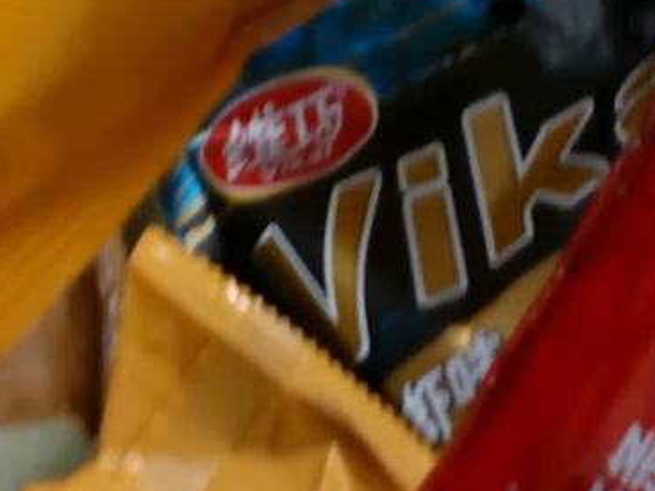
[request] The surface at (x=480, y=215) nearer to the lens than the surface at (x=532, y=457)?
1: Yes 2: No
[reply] 2: No
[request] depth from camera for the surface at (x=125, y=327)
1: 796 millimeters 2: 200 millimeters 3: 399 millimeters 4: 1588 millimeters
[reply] 2: 200 millimeters
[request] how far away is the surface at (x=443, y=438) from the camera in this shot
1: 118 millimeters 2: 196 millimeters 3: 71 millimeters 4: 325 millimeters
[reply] 2: 196 millimeters
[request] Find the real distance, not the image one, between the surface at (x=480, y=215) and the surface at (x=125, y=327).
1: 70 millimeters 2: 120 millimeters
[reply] 1: 70 millimeters
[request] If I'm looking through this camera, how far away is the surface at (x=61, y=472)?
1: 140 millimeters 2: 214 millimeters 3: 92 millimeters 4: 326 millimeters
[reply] 2: 214 millimeters
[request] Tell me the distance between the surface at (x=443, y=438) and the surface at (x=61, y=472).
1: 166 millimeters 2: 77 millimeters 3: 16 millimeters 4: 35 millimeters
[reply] 2: 77 millimeters
